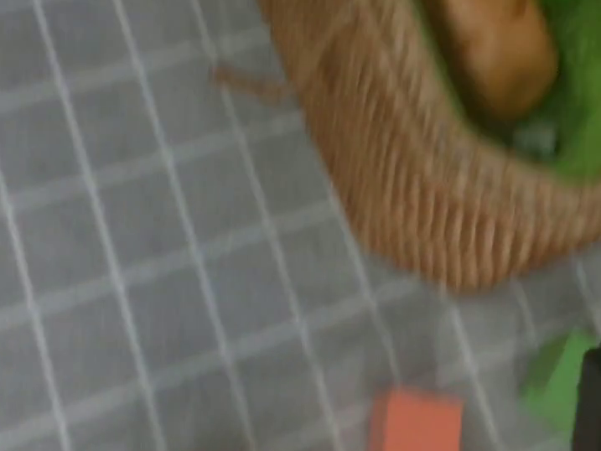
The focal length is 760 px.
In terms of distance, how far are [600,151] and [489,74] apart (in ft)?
0.21

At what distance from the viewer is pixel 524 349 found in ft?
1.32

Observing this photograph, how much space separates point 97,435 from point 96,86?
175 millimetres

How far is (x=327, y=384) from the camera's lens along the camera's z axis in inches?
14.99

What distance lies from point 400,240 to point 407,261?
0.02 m

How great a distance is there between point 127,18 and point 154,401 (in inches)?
7.96

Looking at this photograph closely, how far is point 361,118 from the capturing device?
330 mm

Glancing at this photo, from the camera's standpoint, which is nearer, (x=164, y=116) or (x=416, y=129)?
(x=416, y=129)

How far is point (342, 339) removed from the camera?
38.7 cm

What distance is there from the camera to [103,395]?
36.2 centimetres

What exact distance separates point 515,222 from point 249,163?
159 mm

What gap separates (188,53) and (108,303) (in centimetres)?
14.1

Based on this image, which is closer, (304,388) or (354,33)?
(354,33)

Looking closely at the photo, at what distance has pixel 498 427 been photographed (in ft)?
1.28

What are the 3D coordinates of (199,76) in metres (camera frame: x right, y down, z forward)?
(-0.054, -0.080, 0.411)

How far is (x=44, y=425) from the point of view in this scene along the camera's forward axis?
0.35m

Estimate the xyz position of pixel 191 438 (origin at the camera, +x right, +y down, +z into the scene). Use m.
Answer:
(-0.051, 0.101, 0.364)

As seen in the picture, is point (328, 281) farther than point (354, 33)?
Yes

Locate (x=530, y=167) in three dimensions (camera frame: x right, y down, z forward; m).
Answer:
(0.087, -0.022, 0.286)

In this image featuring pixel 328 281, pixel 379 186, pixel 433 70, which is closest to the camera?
pixel 433 70

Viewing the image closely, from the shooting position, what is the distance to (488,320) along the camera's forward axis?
40.5 cm

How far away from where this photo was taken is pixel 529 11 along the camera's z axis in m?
0.36

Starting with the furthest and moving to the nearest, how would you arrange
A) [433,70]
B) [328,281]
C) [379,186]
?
[328,281]
[379,186]
[433,70]
